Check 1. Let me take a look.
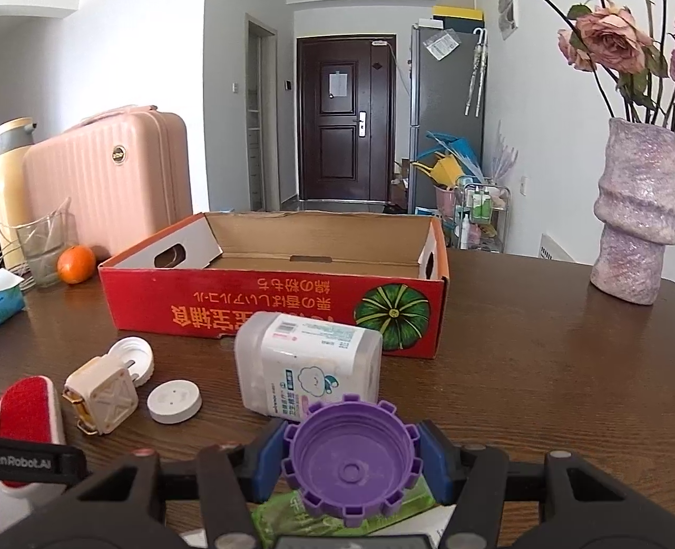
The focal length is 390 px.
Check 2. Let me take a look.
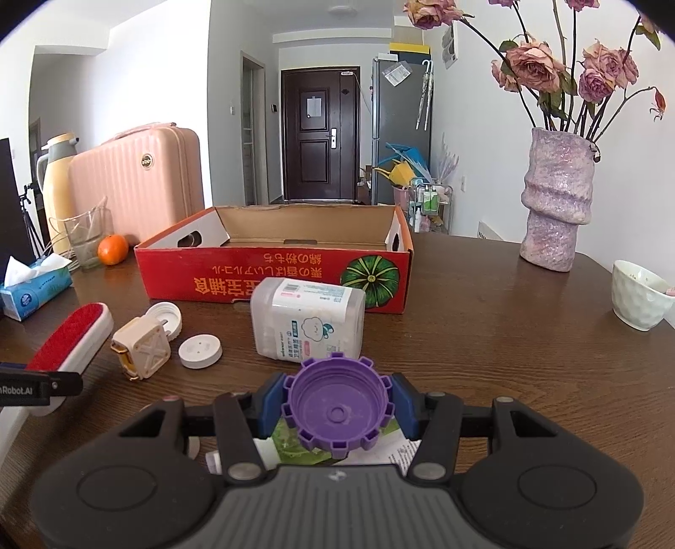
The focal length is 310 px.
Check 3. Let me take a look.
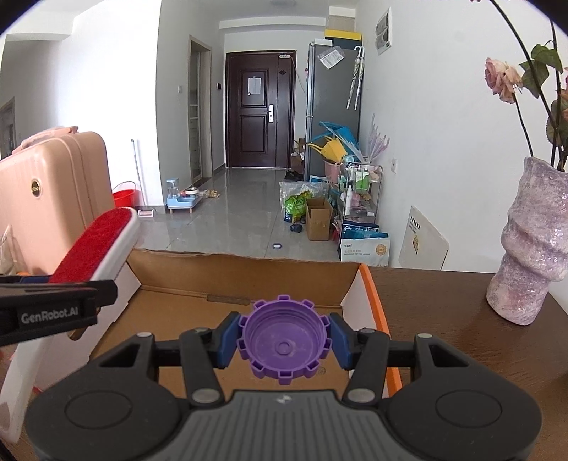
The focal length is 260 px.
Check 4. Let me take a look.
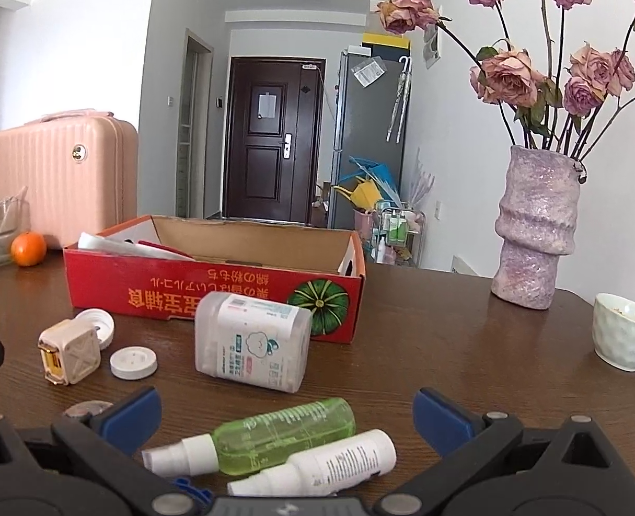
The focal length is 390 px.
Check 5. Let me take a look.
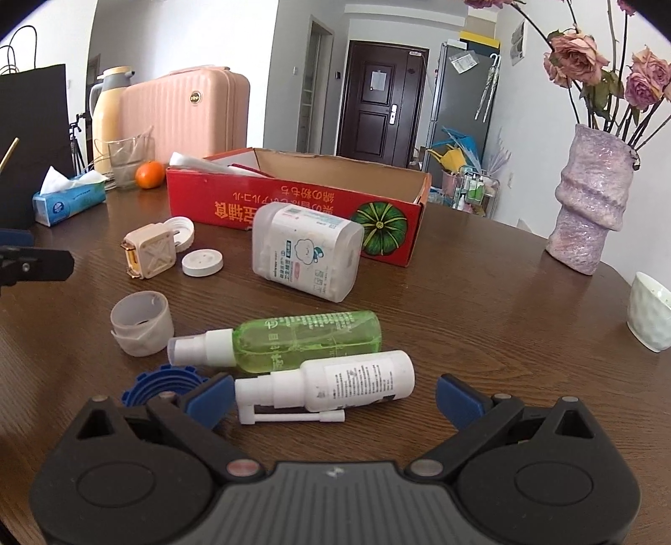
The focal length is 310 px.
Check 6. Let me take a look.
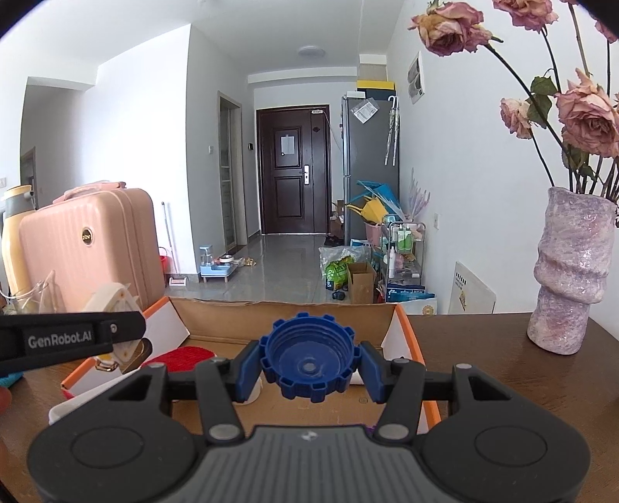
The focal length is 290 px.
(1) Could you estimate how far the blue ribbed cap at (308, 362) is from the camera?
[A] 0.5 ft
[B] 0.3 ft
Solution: A
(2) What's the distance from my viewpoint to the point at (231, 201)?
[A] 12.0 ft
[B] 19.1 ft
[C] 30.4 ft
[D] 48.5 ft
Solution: A
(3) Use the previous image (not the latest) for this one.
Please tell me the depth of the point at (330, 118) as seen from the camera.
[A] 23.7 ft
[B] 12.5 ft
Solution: B
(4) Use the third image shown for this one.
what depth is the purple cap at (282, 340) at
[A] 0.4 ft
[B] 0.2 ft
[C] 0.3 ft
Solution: A
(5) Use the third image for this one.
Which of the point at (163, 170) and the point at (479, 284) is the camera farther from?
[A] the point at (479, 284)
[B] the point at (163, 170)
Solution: B
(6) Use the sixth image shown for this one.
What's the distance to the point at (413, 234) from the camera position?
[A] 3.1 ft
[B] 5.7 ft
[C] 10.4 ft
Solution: B
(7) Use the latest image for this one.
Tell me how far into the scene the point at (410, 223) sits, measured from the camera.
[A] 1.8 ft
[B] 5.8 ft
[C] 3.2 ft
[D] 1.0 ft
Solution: B
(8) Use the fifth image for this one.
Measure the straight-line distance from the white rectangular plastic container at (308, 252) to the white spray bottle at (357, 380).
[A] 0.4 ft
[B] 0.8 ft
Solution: A
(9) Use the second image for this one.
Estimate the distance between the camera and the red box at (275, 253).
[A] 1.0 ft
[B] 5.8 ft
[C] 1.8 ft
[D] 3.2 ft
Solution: A
